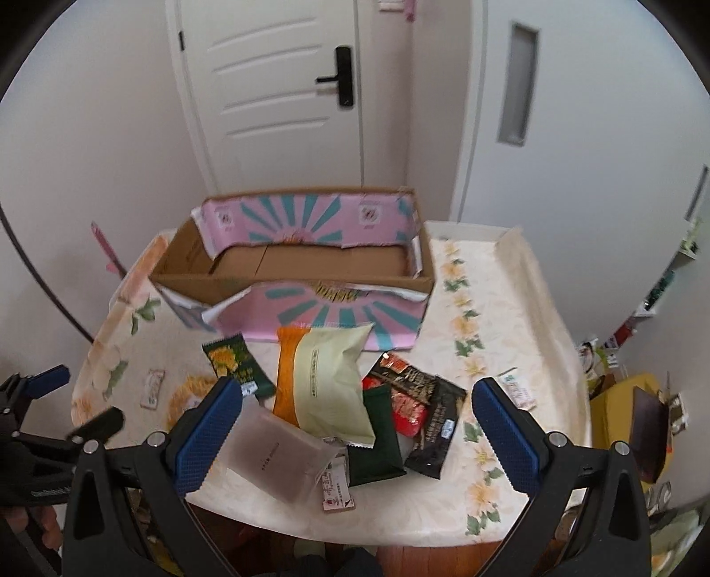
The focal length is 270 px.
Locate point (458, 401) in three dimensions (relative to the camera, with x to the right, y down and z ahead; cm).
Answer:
(10.1, 9.6, 24.3)

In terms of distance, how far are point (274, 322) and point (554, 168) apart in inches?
18.43

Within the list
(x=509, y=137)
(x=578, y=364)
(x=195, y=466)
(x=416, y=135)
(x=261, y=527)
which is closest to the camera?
(x=195, y=466)

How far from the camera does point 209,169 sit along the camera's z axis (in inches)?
43.14

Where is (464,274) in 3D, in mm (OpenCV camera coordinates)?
(157, -42, 371)

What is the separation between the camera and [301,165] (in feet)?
3.643

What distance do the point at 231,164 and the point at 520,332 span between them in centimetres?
132.9

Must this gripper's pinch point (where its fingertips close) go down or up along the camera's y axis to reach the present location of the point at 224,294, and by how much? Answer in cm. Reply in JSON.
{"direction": "up", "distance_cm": 4.5}

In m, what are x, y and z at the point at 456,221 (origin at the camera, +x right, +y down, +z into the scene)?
(0.168, -0.135, 0.417)

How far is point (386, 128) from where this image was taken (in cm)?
95.1

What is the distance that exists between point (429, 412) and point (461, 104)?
0.392m

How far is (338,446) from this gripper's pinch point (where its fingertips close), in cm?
12.2

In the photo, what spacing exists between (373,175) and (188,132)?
3.019 ft

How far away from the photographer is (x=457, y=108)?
30.4 cm

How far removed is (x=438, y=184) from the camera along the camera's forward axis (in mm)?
480

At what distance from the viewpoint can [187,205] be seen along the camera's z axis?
3.456 feet

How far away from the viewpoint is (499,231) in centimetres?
38.1

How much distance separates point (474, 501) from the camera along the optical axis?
0.185 m

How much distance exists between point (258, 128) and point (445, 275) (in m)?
1.082

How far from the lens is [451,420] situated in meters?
0.231

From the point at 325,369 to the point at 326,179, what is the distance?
1.131m

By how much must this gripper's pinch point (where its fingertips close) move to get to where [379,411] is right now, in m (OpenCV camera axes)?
(0.021, 0.065, 0.112)

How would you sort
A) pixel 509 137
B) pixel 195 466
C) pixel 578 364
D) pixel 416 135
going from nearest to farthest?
pixel 195 466, pixel 578 364, pixel 509 137, pixel 416 135

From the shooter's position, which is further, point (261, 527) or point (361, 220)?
point (361, 220)

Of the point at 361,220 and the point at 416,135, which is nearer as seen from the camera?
the point at 361,220

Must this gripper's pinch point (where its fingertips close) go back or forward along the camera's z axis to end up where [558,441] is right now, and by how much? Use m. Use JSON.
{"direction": "back", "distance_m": 0.071}

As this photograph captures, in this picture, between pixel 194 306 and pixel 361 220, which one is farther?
pixel 361 220
